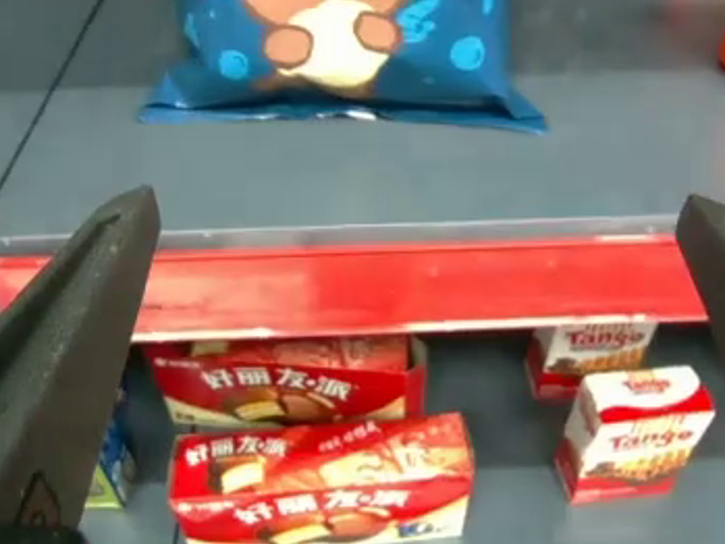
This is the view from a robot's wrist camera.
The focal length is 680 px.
### Depth comparison between the spot at [601, 341] and the spot at [549, 109]: which is farther?
the spot at [601, 341]

### For this image, determine the depth of the spot at [476, 196]. A rough figure will do.
~309 mm

### what depth is the spot at [568, 270] at
A rough figure will do.
~300 mm

### How far away from the viewer does the spot at [19, 395] sit? A rough figure will do.
~80 mm

### Find how much deeper the spot at [44, 121] is than the spot at [106, 389] in this image. A rough figure will do.
~259 mm

